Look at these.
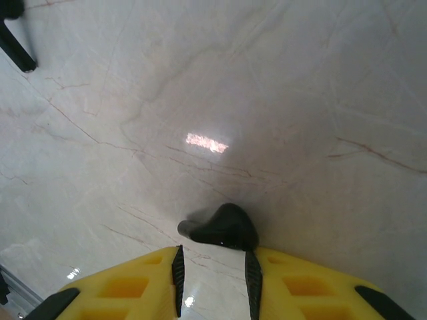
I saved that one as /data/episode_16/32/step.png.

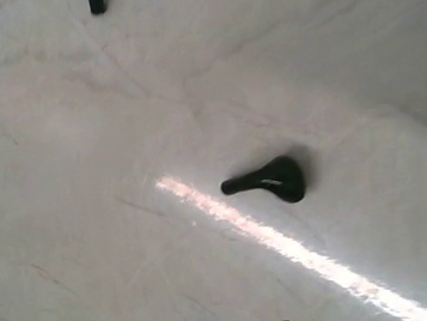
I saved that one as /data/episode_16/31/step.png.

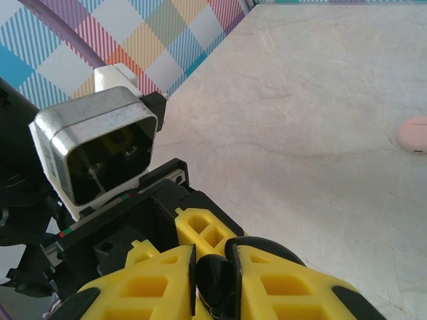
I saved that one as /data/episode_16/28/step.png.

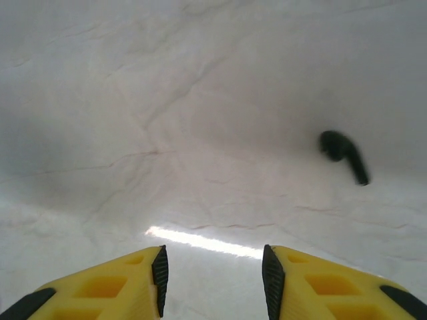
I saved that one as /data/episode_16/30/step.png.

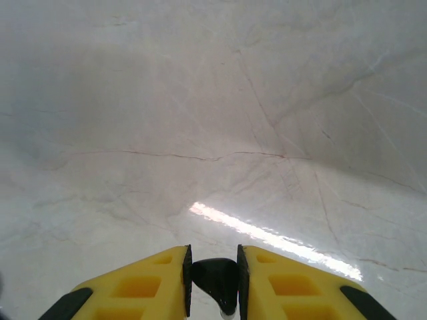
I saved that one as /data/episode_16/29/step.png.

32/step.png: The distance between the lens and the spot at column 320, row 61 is 0.057 m.
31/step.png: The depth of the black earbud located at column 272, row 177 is 0.161 m.
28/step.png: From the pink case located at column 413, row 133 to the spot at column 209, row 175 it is 0.307 m.
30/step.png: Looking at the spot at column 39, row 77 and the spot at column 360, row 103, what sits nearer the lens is the spot at column 360, row 103.
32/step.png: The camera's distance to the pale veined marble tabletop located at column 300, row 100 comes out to 0.063 m.
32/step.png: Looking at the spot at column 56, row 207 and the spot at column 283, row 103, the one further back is the spot at column 56, row 207.
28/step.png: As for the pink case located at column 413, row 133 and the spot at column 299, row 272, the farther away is the pink case located at column 413, row 133.
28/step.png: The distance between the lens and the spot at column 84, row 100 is 0.102 m.
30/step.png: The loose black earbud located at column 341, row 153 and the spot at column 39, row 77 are 0.203 m apart.
